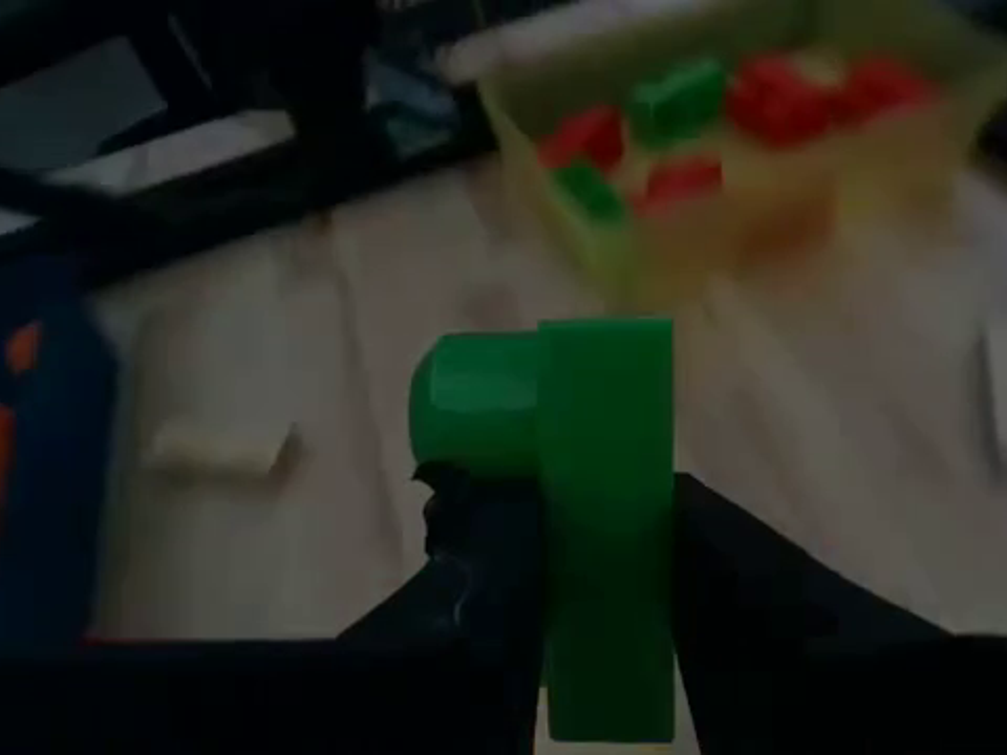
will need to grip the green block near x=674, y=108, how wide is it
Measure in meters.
Roughly 0.043 m.

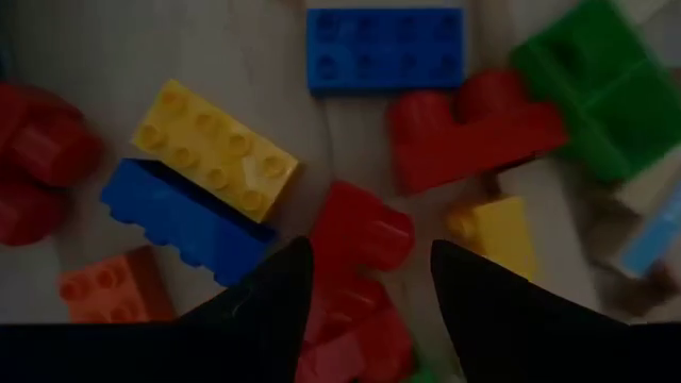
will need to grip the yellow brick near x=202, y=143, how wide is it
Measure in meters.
Roughly 0.030 m.

